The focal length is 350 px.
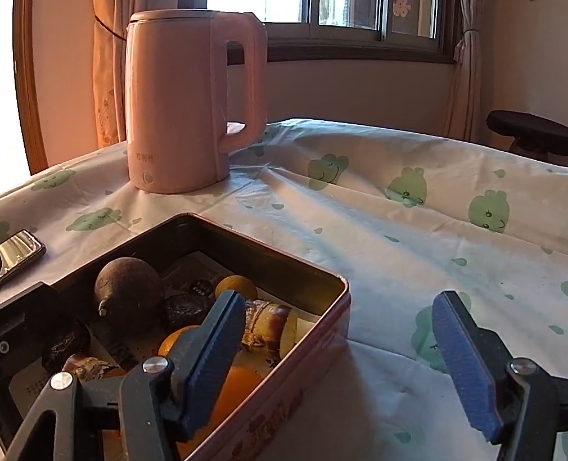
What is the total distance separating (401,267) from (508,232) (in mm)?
140

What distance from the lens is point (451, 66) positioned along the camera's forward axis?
74.31 inches

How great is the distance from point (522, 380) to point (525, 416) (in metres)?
0.012

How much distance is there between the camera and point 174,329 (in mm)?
196

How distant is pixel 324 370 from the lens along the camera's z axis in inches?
7.11

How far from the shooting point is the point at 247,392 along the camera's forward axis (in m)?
0.146

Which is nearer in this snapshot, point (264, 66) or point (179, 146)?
point (264, 66)

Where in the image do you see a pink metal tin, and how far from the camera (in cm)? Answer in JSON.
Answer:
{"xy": [327, 313], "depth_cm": 16.6}

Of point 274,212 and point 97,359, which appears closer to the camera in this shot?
point 97,359

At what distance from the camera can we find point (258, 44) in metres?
0.335

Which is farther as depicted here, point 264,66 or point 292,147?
point 292,147

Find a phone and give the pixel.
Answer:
(20, 250)

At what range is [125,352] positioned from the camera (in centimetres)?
19.7

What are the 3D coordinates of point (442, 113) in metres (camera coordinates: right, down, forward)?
(1.043, -0.775, 2.025)

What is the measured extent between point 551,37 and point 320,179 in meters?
2.343

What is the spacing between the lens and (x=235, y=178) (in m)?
0.429

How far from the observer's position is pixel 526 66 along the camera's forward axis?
1.725 metres

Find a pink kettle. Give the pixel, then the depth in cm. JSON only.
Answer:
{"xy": [189, 98], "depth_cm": 35.8}

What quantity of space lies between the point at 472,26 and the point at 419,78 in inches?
22.76

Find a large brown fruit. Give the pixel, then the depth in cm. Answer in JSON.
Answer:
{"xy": [127, 284], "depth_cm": 19.3}

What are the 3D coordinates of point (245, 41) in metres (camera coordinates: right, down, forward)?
(-0.048, -0.203, 0.333)
